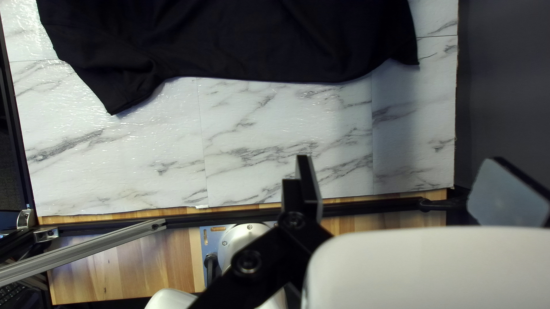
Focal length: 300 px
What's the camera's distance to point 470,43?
533 millimeters.
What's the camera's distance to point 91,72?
508 millimeters.
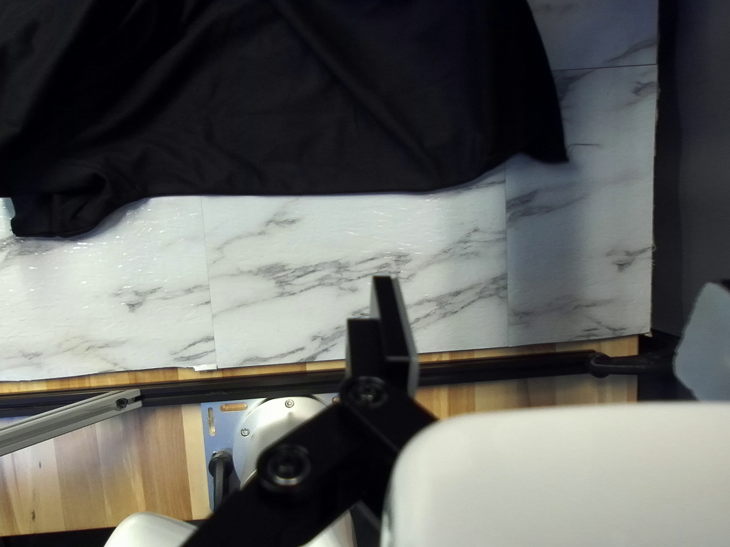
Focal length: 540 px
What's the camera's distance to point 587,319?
593 millimeters.
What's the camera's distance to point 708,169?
550 millimeters.
